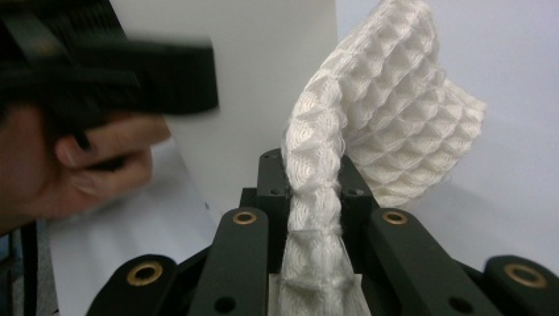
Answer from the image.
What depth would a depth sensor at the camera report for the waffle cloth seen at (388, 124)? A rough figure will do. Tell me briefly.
It's about 118 millimeters away.
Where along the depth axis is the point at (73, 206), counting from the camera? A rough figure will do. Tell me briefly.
Maybe 188 millimeters.
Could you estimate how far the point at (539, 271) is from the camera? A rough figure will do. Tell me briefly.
Maybe 55 millimeters.
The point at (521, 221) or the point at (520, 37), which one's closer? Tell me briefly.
The point at (521, 221) is closest.
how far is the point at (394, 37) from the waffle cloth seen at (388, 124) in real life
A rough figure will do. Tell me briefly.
That's roughly 34 millimeters.
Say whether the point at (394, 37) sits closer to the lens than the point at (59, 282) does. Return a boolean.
True
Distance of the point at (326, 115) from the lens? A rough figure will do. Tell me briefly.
About 85 millimeters.
